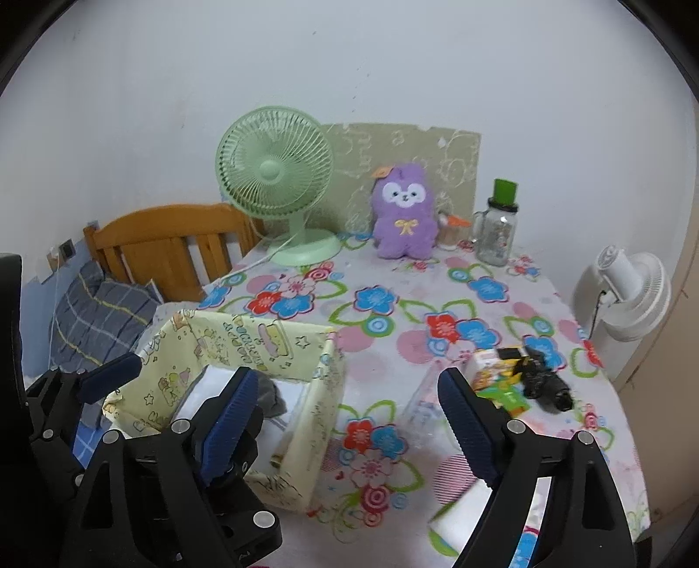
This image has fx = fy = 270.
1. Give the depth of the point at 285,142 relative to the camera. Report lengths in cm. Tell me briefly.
It's about 38.2 cm away.
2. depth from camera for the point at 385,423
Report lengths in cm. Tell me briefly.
It's about 26.2 cm away.
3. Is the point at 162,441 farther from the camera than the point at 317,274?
nope
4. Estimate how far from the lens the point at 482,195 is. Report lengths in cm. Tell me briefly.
Approximately 57.9 cm.
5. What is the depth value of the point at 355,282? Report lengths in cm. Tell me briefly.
About 49.4 cm from the camera.
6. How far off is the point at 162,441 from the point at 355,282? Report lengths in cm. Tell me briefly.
Estimated: 44.2 cm.
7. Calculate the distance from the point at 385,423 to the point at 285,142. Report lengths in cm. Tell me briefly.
Straight line: 43.2 cm.
